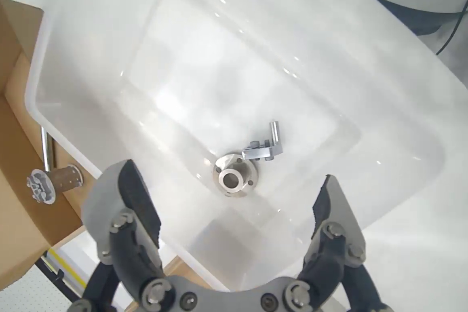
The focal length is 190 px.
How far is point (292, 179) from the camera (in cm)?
22.1
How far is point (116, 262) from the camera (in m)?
0.072
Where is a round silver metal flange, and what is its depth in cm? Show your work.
Position in the image: (236, 176)
Opposite edges: (212, 175), (257, 175)
Apparent size = 257 - 212 = 45 px
Physical size: about 5.4 cm
Distance = focal length * physical size / apparent size = 190 * 5.4 / 45 = 22.8 cm
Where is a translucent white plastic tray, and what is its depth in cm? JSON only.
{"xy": [167, 62], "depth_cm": 22.2}
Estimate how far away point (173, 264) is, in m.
0.323
